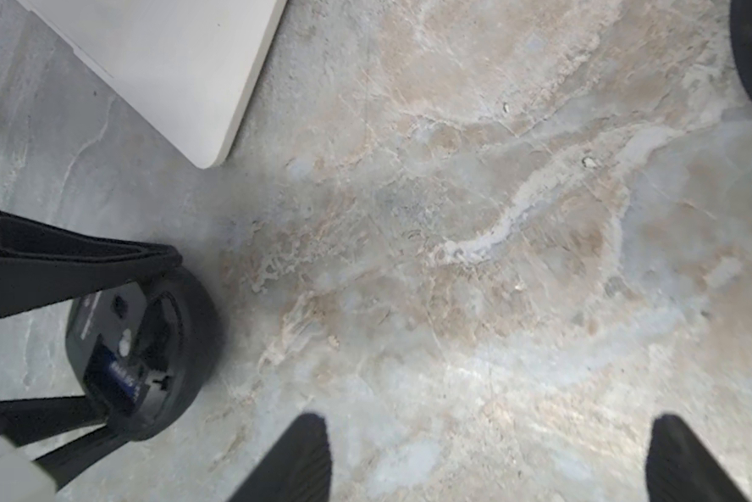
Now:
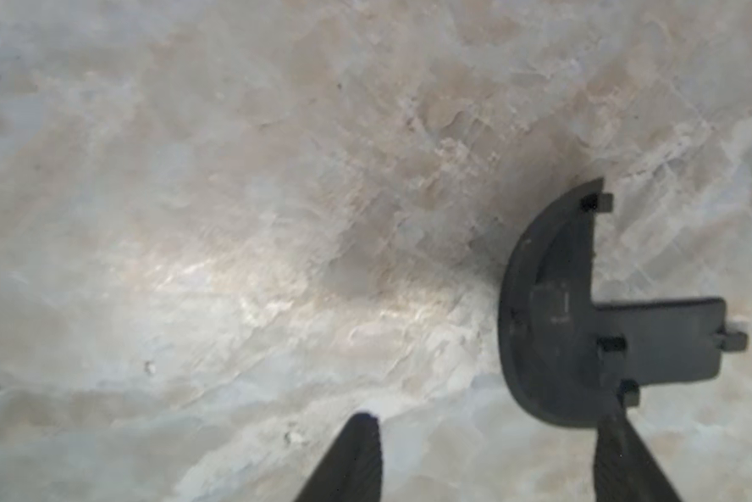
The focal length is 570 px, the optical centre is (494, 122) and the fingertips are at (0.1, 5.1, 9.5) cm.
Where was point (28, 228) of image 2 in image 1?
[457, 21]
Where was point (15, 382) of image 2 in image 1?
[439, 118]
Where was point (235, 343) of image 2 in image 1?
[554, 87]
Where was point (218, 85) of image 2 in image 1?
out of view
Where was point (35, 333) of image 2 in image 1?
[452, 85]
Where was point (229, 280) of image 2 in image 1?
[553, 42]
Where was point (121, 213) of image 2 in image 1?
[500, 6]
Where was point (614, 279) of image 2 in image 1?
out of view
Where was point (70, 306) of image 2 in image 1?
[470, 67]
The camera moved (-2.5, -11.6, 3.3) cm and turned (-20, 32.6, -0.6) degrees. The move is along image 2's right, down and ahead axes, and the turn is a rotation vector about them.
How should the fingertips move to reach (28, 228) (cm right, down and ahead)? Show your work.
Match in image 1: (457, 21)
Lens distortion: small
With the camera's turn undone = (457, 21) rotated by (20, -32.6, 0.6) degrees = (33, -279)
Shift in y = -279 - 228 = -507 px
Pixels from centre = -279 - 122 = -401 px
Depth = (focal length * move down - pixels from centre * move ahead) / shift = (570 * (-11.6) - (-401) * 3.3) / (-507) = (-6612 - (-1323.3)) / (-507) = -5288.7 / (-507) = 10.4 cm
Right of the camera = (x - centre x) * depth / focal length = (28 - 494) * 10.4 / 570 = -8.5 cm
Down from the camera = (y - centre y) * depth / focal length = (228 - 122) * 10.4 / 570 = 1.9 cm
From the fingertips = (right, down, depth) - fingertips = (-8.5, 1.9, 10.4) - (0.1, 5.1, 9.5) = (-8.6, -3.2, 0.9) cm
Between the fingers? no
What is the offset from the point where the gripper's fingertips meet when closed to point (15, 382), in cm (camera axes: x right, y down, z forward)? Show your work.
Match in image 1: (439, 118)
Lens distortion: small
With the camera's turn undone = (439, 118) rotated by (20, -32.6, 0.6) degrees = (22, -131)
Shift in y = -131 - 382 = -513 px
Pixels from centre = -131 - 122 = -253 px
Depth = (focal length * move down - pixels from centre * move ahead) / shift = (570 * (-11.6) - (-253) * 3.3) / (-513) = (-6612 - (-834.9)) / (-513) = -5777.1 / (-513) = 11.3 cm
Right of the camera ~ -9.5 cm
Down from the camera ~ 4.8 cm
From the fingertips = (right, down, depth) - fingertips = (-9.5, 4.8, 11.3) - (0.1, 5.1, 9.5) = (-9.6, -0.3, 1.8) cm
Between the fingers? no
